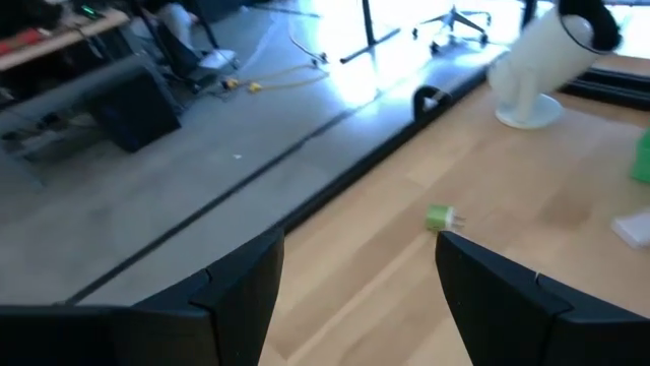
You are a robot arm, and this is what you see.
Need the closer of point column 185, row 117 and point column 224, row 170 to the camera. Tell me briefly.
Point column 224, row 170 is closer to the camera.
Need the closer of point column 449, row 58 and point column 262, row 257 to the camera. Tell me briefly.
Point column 262, row 257 is closer to the camera.
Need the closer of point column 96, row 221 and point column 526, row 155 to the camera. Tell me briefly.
Point column 526, row 155 is closer to the camera.
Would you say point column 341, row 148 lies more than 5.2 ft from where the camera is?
Yep
